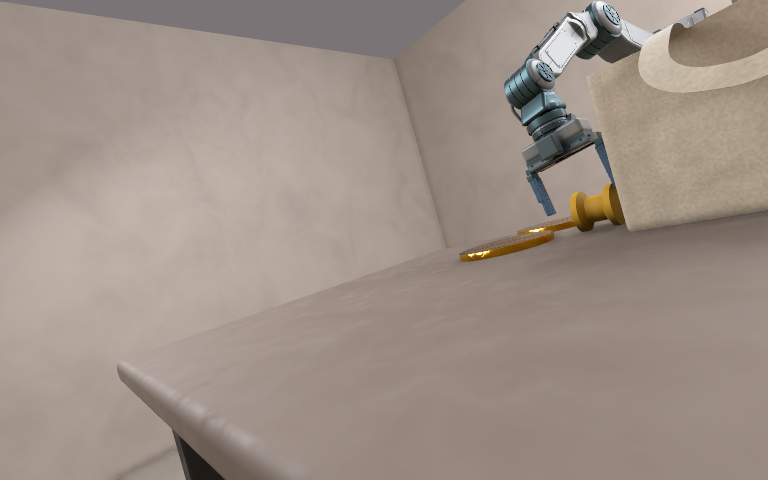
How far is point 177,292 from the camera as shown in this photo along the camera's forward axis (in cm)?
241.2

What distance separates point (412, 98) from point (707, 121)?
3.835 m

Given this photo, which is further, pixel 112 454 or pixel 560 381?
pixel 112 454

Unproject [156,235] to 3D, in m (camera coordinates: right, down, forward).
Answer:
(-1.425, -0.028, 2.394)

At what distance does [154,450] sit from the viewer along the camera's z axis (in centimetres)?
219.6

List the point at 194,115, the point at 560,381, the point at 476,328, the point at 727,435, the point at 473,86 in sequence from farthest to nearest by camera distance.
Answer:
the point at 473,86, the point at 194,115, the point at 476,328, the point at 560,381, the point at 727,435

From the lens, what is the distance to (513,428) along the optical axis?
0.464 ft

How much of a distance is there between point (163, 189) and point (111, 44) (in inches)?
37.96

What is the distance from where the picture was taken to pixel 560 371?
17.6 centimetres

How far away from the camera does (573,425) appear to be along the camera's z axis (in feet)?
0.438

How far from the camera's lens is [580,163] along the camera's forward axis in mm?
2947

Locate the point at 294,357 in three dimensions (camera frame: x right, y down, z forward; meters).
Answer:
(-0.080, 0.106, 0.343)

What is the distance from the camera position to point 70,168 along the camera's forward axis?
2180mm

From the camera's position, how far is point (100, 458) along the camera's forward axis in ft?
6.700

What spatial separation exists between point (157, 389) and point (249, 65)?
3148 millimetres

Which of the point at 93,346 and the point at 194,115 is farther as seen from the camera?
the point at 194,115

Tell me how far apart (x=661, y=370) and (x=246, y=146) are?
3.048 metres

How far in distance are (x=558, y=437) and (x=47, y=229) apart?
270.6cm

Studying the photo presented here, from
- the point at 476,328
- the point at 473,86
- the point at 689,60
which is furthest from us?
the point at 473,86

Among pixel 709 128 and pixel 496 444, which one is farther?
pixel 709 128

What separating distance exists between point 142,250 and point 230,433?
253.0 centimetres

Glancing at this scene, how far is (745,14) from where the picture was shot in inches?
15.03

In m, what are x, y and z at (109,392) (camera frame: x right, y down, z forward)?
(-1.519, 0.844, 2.114)
